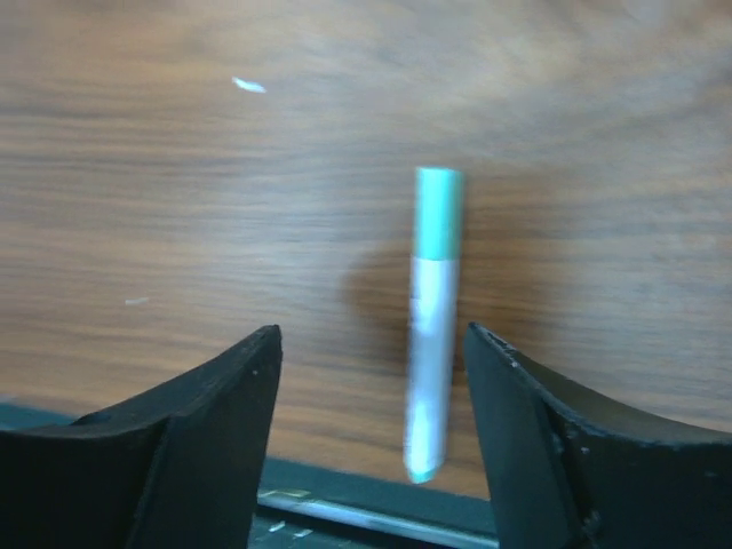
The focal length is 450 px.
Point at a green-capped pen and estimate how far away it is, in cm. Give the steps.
Position in the image: (432, 332)
Opposite edges: (410, 324), (454, 326)
Size in the image = sqrt((454 - 410)^2 + (326 - 324)^2) = 44 px
Actual size: about 1.7 cm
Distance = focal length * actual size / size in the image = 450 * 1.7 / 44 = 17.4 cm
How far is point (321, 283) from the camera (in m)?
0.18
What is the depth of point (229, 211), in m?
0.18
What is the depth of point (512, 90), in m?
0.14
